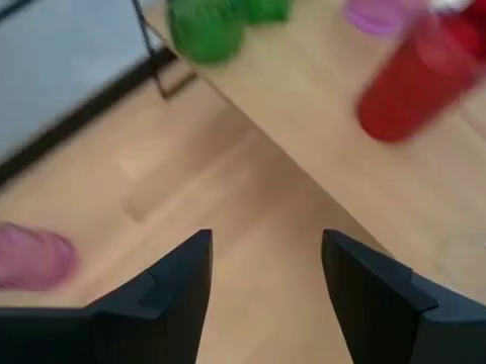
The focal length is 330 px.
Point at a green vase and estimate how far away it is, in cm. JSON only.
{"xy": [205, 20], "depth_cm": 23.5}
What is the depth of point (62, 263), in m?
0.347
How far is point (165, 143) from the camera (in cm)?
41.7
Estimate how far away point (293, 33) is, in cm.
29.5
